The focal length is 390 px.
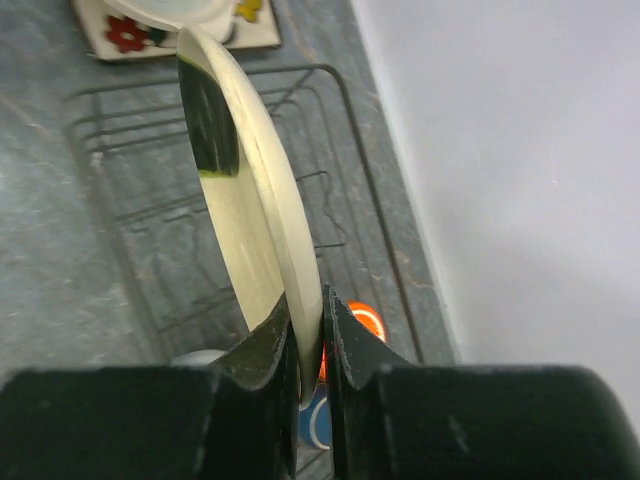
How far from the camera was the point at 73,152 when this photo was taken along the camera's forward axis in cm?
34.6

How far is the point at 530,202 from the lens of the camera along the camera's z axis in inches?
19.56

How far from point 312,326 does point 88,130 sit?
34.7 cm

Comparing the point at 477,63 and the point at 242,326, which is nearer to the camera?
the point at 242,326

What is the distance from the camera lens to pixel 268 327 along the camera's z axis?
0.332 ft

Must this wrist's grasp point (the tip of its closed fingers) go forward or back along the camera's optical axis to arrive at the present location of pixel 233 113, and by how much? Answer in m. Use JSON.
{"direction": "back", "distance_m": 0.050}

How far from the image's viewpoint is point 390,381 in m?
0.033

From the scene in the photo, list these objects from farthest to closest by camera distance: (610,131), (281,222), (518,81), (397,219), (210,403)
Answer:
(397,219)
(518,81)
(610,131)
(281,222)
(210,403)

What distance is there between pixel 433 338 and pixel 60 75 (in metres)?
0.580

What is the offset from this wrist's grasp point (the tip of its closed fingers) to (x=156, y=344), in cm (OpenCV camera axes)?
(-15.6, 8.0, 23.0)

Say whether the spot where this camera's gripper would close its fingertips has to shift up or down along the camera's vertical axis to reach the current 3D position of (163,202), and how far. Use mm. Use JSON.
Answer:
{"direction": "up", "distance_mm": 59}

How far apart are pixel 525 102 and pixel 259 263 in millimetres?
413

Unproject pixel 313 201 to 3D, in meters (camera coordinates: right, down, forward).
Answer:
(-0.006, -0.050, 0.495)

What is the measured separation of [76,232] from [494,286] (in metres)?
0.540

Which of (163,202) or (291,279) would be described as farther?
(163,202)

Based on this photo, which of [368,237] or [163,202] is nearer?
[163,202]

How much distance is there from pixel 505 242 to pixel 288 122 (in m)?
0.339

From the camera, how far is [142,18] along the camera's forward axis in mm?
361

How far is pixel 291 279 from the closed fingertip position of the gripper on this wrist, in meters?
0.050

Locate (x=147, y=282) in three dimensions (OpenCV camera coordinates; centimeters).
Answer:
(-16.6, 4.0, 37.8)

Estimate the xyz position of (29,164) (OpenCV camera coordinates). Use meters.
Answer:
(-0.245, -0.065, 0.328)

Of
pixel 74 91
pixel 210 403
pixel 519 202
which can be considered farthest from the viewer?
pixel 519 202

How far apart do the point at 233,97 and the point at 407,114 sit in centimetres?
52.5

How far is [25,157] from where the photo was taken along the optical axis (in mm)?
326

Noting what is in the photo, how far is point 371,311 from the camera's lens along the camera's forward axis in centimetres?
39.7

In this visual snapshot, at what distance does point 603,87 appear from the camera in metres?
0.396

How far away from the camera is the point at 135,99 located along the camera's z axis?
14.90 inches
